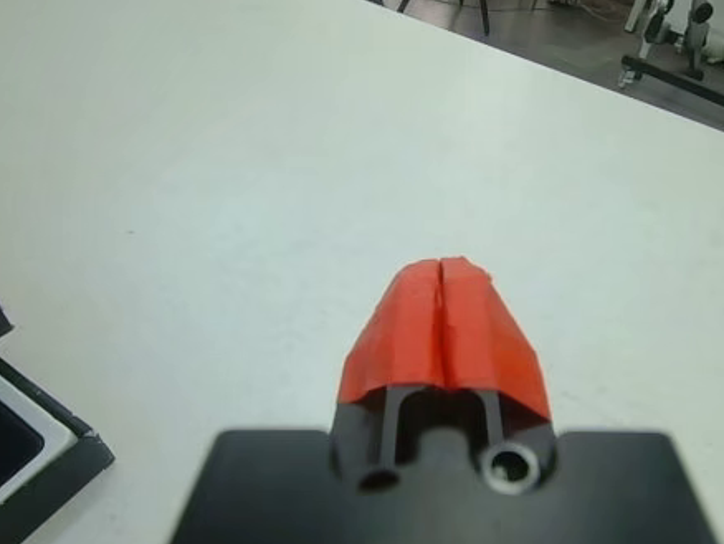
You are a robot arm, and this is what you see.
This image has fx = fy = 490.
The camera depth at the spot at 78,207 is 311 mm.
Along the camera's viewing axis, the spot at 114,505 is 182 mm out.
The vector from the spot at 114,505 to the spot at 78,207 has a length of 188 mm.
From the viewpoint of this photo, the spot at 128,341 is 239 mm away.
The 3D distance between the spot at 128,341 and the spot at 683,14 comes to 3307 mm.
From where the picture was taken, the spot at 202,280 is about 270 mm away.
The distance of the spot at 128,336 from the spot at 227,171 is about 143 mm.
